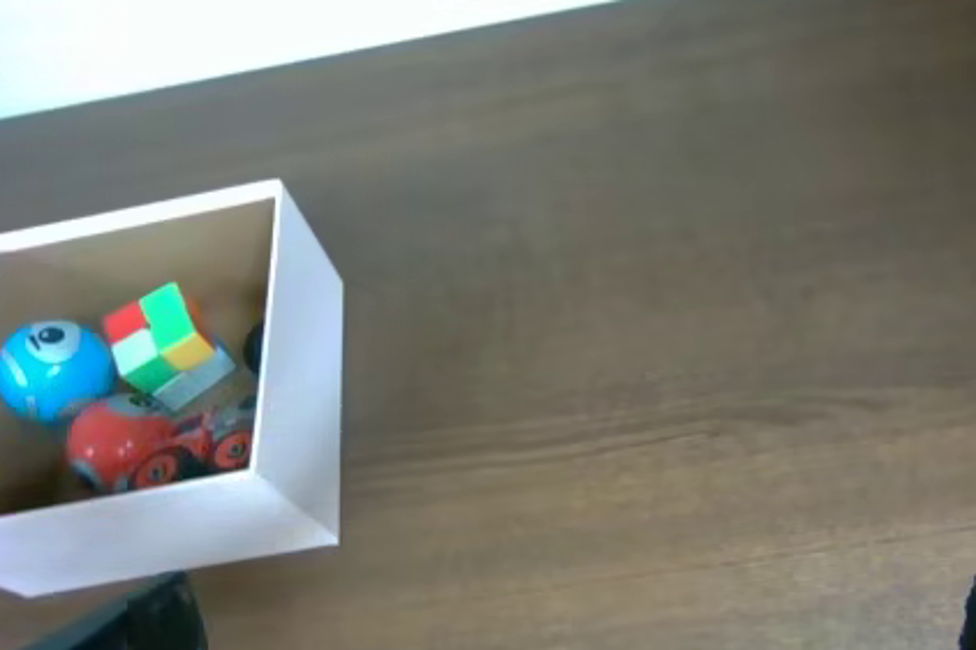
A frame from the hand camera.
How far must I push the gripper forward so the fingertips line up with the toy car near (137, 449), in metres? 0.277 m
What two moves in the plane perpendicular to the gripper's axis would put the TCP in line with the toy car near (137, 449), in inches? Left by 9.4 in, then down by 6.1 in
